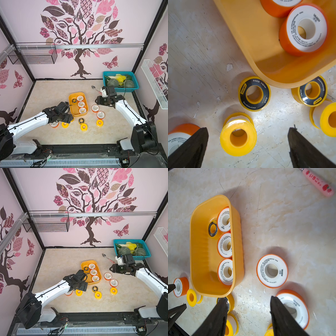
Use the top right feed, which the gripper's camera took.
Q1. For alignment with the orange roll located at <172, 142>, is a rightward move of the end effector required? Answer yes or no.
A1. No.

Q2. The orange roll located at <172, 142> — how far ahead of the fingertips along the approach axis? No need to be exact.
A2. 0.02 meters more.

